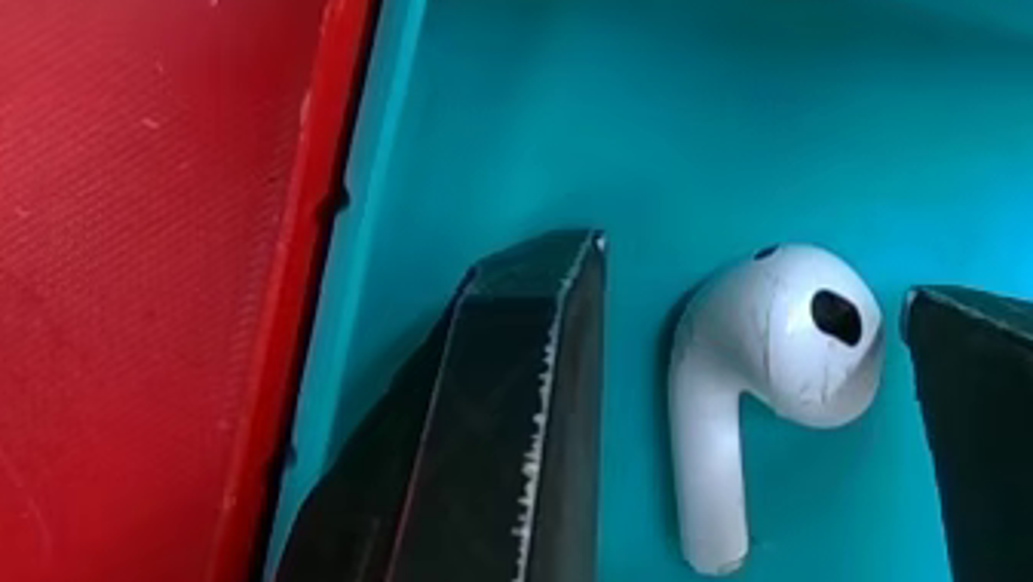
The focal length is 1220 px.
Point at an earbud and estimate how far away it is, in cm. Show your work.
Location: (783, 332)
Endpoints: (674, 480), (849, 267)
Size in the image = √((849 - 674)² + (480 - 267)²) = 276 px
Physical size ≈ 2.4 cm
Distance = focal length · physical size / size in the image = 1220 · 2.4 / 276 = 10.6 cm
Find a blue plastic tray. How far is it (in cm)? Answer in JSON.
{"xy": [678, 50], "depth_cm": 10.4}
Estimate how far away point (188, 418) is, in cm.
9.6
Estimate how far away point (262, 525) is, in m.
0.089
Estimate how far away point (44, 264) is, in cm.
9.2
